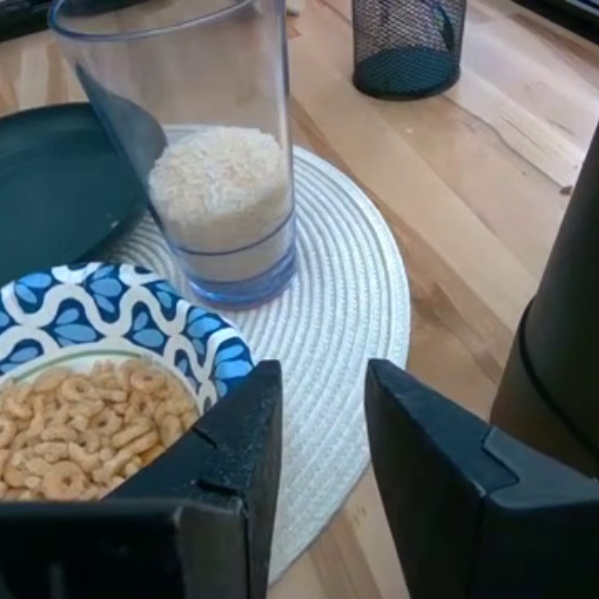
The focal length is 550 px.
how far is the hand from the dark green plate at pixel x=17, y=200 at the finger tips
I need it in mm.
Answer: 333 mm
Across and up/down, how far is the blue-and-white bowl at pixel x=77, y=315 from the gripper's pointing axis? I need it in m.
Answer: left: 0.112 m; down: 0.040 m
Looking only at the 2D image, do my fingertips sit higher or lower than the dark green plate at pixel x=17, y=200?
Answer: lower
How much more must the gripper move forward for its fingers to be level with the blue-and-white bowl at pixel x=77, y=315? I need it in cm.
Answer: 14.2 cm
